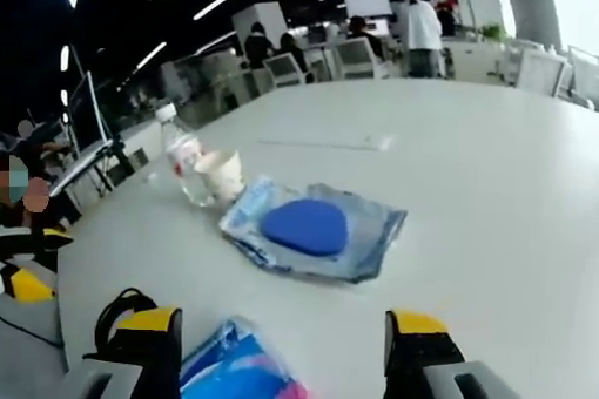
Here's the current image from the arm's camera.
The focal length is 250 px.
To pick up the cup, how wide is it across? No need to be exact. Around 2 inches.
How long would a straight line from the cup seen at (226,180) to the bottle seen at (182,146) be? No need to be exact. Around 4 inches.
